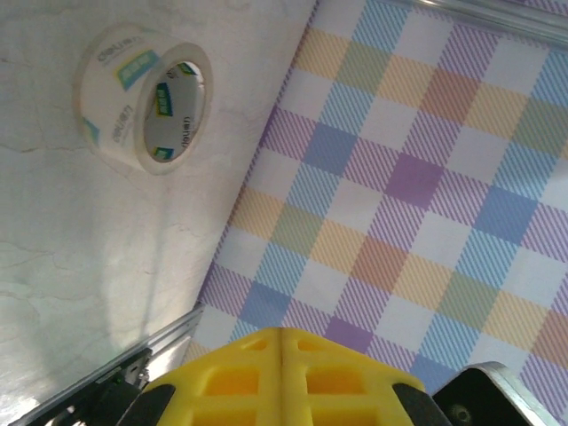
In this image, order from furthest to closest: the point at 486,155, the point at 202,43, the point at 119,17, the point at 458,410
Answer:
the point at 486,155 → the point at 202,43 → the point at 119,17 → the point at 458,410

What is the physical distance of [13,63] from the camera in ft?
0.604

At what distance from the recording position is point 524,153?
644 millimetres

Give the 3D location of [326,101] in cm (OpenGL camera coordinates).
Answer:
(9.6, 22.9, -70.8)

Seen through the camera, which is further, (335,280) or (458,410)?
(335,280)

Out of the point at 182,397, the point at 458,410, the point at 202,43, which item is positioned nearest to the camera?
the point at 182,397

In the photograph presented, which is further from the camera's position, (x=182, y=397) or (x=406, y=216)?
(x=406, y=216)

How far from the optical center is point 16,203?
0.218m

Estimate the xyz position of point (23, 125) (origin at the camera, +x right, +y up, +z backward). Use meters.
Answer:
(-0.150, 0.052, -0.202)

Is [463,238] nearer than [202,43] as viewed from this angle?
No

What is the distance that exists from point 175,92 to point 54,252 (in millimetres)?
161

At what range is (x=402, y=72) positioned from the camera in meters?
0.683

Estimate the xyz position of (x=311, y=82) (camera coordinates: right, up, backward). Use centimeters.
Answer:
(6.8, 26.9, -71.3)

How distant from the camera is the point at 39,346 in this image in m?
0.291

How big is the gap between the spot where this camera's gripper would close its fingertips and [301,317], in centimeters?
64.4

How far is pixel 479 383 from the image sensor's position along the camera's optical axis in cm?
13.4

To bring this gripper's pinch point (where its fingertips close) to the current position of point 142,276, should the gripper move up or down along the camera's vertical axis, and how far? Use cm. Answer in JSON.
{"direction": "down", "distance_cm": 4.0}

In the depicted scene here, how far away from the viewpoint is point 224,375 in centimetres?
7.1

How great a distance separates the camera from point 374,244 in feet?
2.259

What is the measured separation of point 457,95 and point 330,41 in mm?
272

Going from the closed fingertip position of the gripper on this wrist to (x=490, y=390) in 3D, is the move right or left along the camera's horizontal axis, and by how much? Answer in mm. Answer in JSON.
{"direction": "right", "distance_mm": 80}

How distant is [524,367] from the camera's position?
0.637 meters

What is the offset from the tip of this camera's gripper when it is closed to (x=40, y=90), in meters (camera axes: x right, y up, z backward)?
(-0.142, 0.108, -0.111)

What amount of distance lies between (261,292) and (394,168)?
367mm

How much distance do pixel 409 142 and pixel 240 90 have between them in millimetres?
370

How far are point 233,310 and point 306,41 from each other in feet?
1.901

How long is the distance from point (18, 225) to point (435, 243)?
0.649 meters
